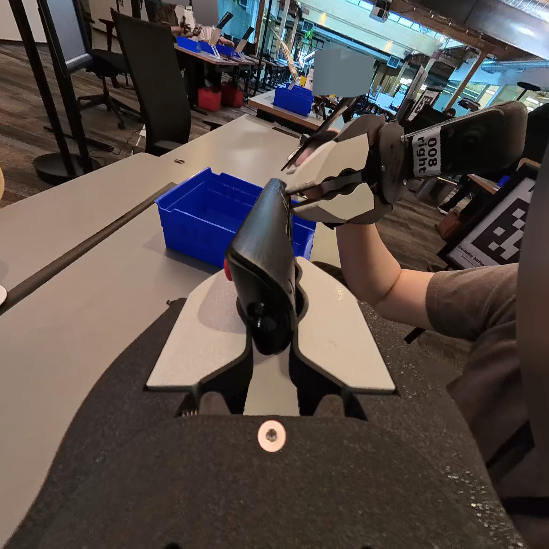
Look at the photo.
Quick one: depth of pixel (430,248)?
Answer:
Roughly 2.594 m
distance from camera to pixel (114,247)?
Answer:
Roughly 0.421 m
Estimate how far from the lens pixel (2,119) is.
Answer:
Roughly 1.936 m
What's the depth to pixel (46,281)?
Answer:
Roughly 0.341 m
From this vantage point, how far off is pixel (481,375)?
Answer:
Roughly 0.317 m
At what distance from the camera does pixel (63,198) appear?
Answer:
Roughly 0.474 m
